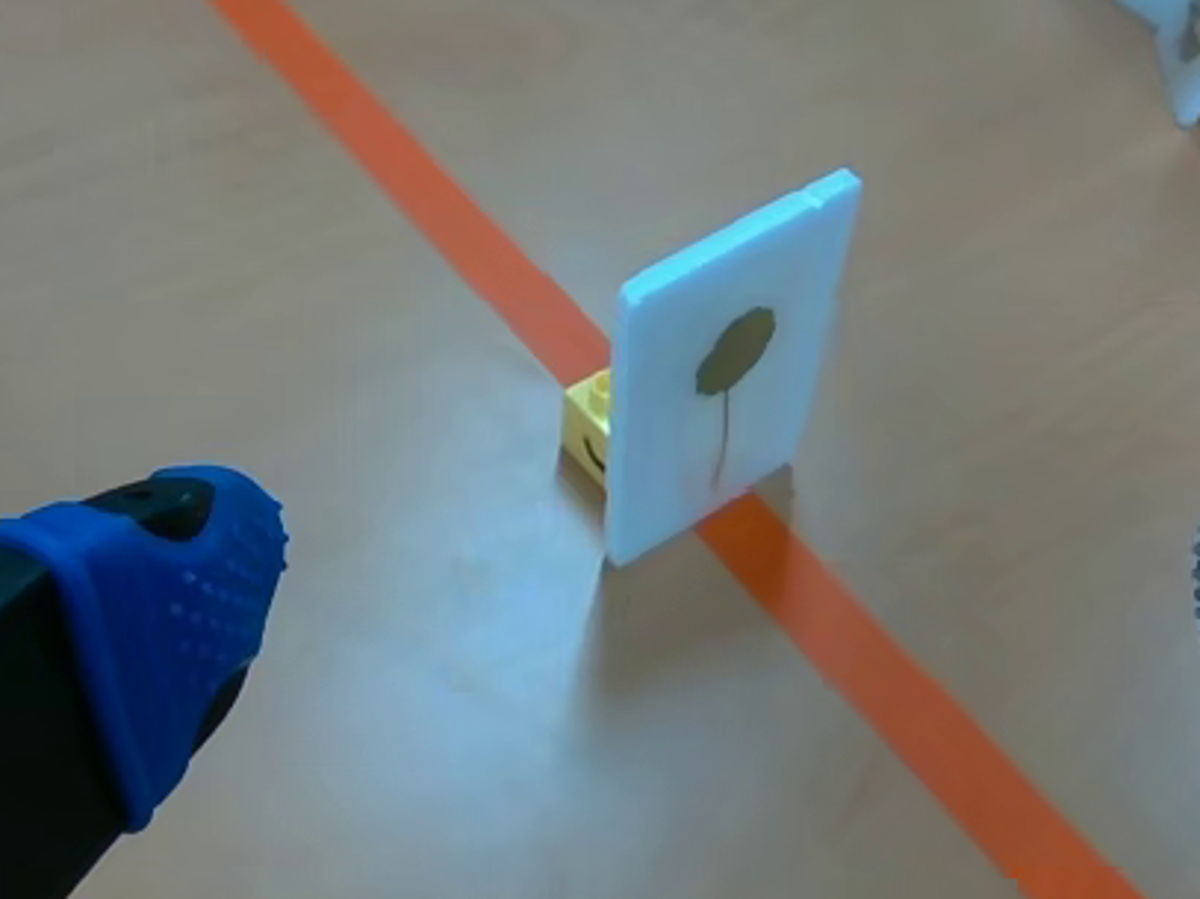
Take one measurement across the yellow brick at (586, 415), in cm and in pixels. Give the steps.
Physical size ≈ 2.2 cm
Edges: (584, 469), (589, 374)
Apparent size = √((589 − 584)² + (469 − 374)²) = 95 px
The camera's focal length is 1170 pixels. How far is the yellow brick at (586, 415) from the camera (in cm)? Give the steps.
Depth = focal length × physical size / apparent size = 1170 × 2.2 / 95 = 27.1 cm
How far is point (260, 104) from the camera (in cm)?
33.8
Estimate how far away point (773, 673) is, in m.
0.247
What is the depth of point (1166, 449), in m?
0.299
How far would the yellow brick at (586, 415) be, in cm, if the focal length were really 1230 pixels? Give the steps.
Depth = focal length × physical size / apparent size = 1230 × 2.2 / 95 = 28.5 cm
